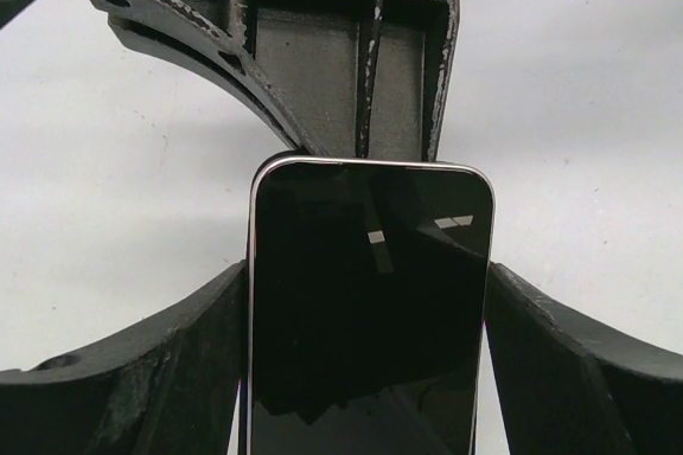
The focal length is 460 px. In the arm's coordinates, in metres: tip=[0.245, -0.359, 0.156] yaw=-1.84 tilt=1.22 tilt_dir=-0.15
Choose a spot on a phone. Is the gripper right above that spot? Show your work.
Phone: pixel (369, 252)
Going straight down, the gripper lands at: (369, 273)
Gap right in the picture ≈ 0.006 m
Gap up in the picture ≈ 0.003 m
Picture right, in the arm's axes = (cos(yaw), sin(yaw)) = (cos(-1.84), sin(-1.84)) = (-0.266, -0.964)
Picture up, in the arm's axes = (-sin(yaw), cos(yaw)) = (0.964, -0.266)
Move = gap right × picture right + gap up × picture up = 0.006 × (-0.266, -0.964) + 0.003 × (0.964, -0.266) = (0.001, -0.007) m
Target = tip + move = (0.245, -0.359) + (0.001, -0.007) = (0.246, -0.366) m
Distance to move = √(0.001² + (-0.007)²) = 0.007 m
Lined up (within 0.02 m)? 0.007 < 0.02, so yes
